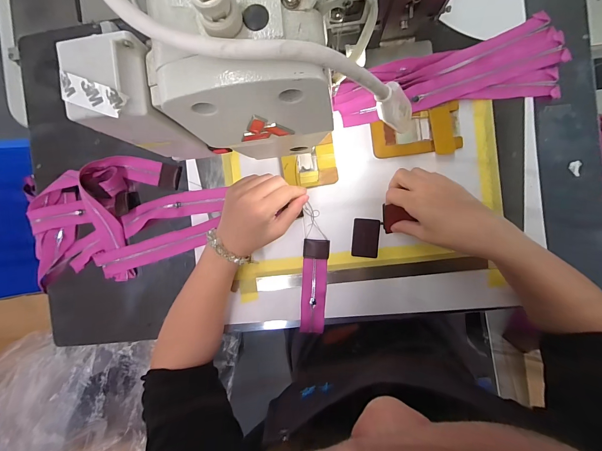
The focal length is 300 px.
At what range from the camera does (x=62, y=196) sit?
432 millimetres

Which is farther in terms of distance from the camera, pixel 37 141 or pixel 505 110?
pixel 37 141

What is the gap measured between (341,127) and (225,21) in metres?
0.28

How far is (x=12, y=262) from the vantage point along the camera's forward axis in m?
0.75

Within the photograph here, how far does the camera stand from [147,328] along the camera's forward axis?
437 millimetres

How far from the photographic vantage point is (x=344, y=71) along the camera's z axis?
154mm

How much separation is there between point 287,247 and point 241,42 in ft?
1.14

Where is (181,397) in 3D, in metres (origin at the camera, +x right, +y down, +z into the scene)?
(-0.128, 0.184, 0.321)

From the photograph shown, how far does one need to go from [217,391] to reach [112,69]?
1.112 feet

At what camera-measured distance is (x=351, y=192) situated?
399 millimetres

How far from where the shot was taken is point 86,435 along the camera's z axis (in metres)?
0.56

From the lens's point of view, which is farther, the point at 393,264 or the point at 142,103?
the point at 393,264

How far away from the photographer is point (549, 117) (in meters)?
0.38

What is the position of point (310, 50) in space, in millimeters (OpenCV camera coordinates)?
(4, -83, 140)

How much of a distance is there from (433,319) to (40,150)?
0.67 meters

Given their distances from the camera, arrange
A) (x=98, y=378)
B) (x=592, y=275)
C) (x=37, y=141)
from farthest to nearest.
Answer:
(x=98, y=378) → (x=37, y=141) → (x=592, y=275)

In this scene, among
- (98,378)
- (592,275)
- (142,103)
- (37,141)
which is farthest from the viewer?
(98,378)

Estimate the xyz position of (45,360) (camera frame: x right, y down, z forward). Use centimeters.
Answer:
(-50.7, 26.8, 59.5)

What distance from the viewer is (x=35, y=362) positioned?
0.60m

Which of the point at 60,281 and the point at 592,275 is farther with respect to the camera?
the point at 60,281

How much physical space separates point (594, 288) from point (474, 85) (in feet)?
0.88

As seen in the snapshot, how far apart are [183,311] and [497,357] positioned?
26.07 inches

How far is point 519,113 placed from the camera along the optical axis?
38.4 centimetres
